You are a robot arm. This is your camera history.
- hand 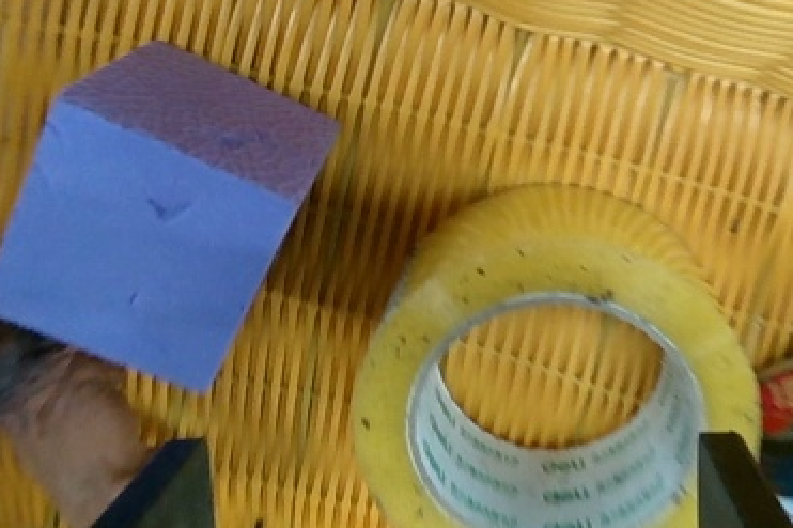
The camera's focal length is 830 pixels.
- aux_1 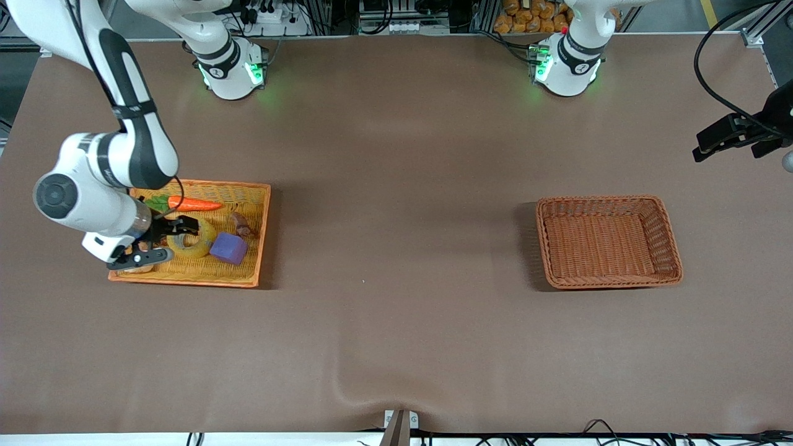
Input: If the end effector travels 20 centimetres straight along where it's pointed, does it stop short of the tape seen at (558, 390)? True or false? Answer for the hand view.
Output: false
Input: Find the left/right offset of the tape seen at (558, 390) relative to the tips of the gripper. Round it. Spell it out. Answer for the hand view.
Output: three centimetres to the right
